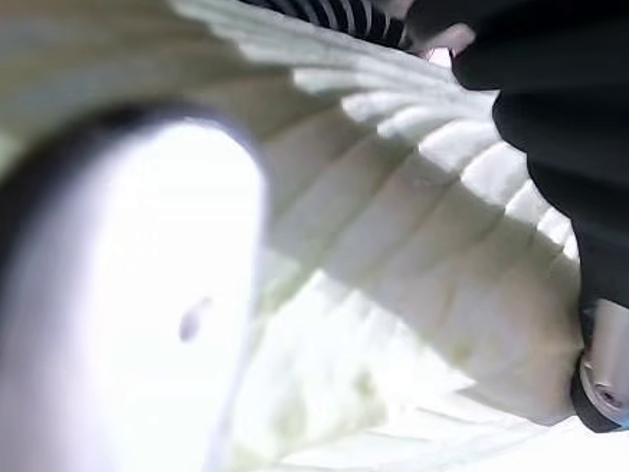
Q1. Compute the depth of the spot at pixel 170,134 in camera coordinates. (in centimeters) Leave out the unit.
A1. 6.7

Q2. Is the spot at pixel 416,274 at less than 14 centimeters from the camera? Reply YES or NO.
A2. YES.

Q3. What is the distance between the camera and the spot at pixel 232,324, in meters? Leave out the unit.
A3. 0.065

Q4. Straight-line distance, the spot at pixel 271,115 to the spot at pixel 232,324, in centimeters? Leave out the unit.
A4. 3.9

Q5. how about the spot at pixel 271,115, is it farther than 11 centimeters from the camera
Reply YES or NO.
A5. NO.

